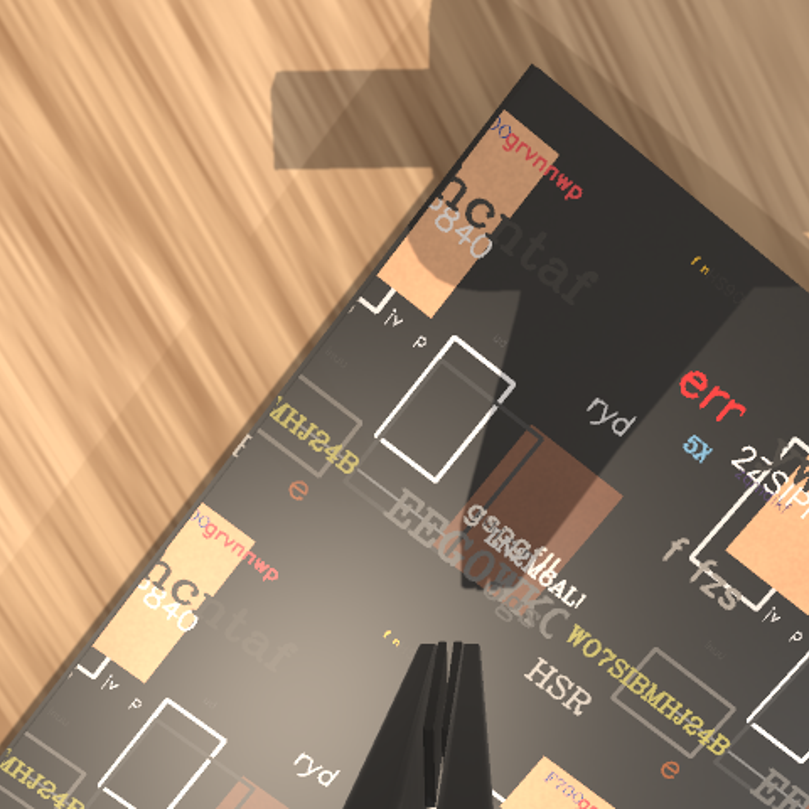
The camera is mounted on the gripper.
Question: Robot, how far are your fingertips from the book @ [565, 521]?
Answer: About 0.03 m

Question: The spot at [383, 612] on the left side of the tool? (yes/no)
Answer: Yes

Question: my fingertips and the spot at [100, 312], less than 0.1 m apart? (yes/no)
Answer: Yes

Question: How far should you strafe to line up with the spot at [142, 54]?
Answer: 0.05 m left

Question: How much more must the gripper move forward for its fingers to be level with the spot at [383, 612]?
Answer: About 0.02 m

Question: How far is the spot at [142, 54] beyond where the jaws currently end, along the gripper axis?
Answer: About 0.04 m

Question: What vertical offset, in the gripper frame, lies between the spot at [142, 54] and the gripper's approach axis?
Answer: 0.09 m up

